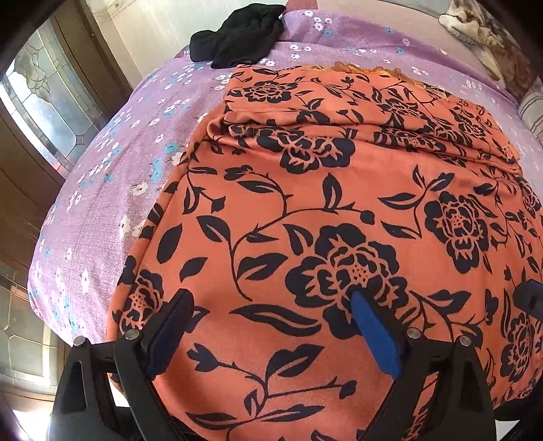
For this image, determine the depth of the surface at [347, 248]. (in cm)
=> The estimated depth of the surface at [347, 248] from the camera is 12.5 cm.
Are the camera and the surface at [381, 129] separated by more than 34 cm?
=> no
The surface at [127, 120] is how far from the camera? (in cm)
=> The surface at [127, 120] has a depth from the camera of 35.2 cm.
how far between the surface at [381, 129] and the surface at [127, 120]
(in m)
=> The distance separating the surface at [381, 129] and the surface at [127, 120] is roughly 0.513 m.
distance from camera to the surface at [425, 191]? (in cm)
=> In this image, the depth of the surface at [425, 191] is roughly 12.8 cm.
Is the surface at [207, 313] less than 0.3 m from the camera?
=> yes
